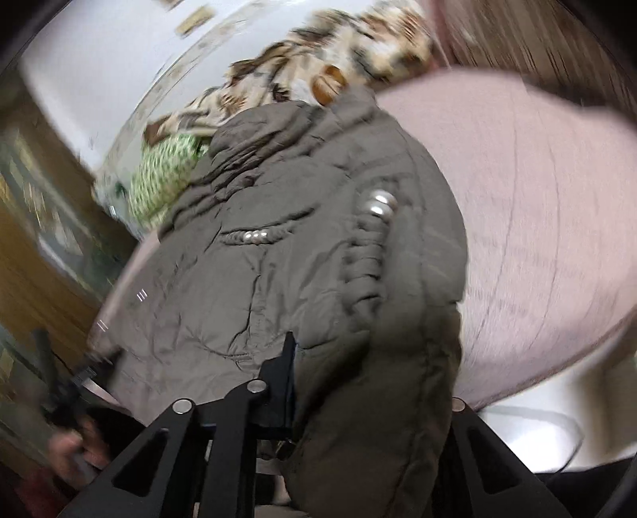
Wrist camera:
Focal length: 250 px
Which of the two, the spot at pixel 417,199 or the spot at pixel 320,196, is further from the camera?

spot at pixel 320,196

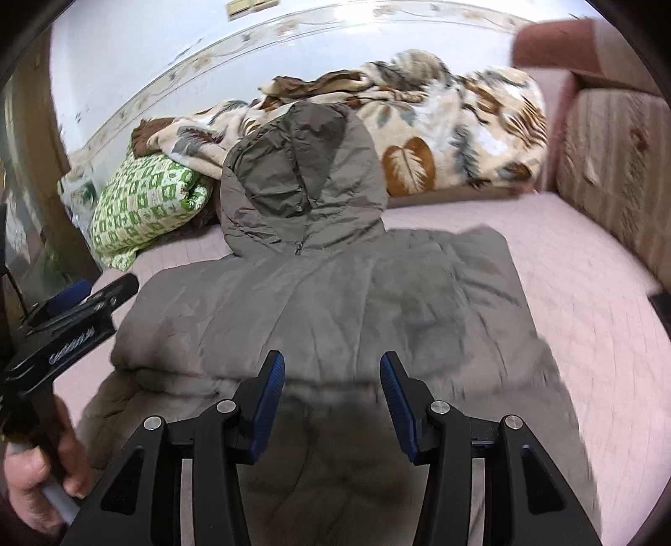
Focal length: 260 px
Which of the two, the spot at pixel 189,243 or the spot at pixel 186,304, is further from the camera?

spot at pixel 189,243

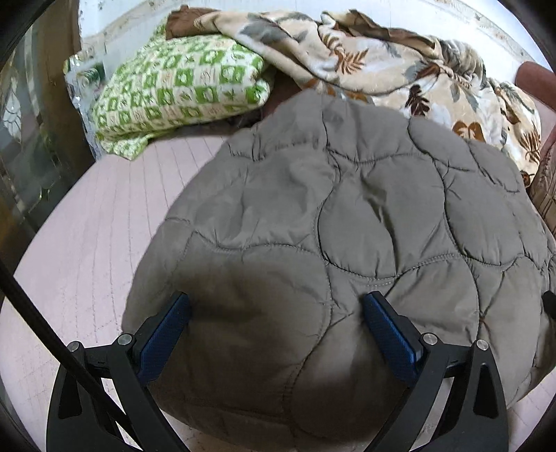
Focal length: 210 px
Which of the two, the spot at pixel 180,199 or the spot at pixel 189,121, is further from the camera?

spot at pixel 189,121

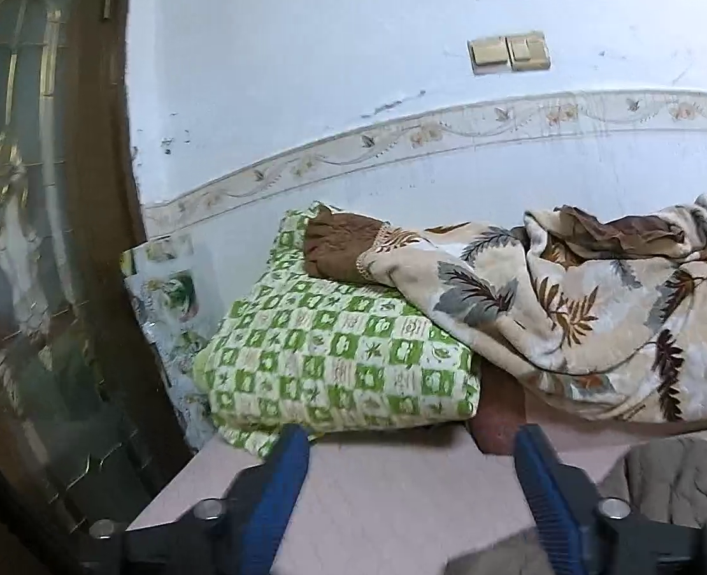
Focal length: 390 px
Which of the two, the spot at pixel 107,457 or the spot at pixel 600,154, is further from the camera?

spot at pixel 107,457

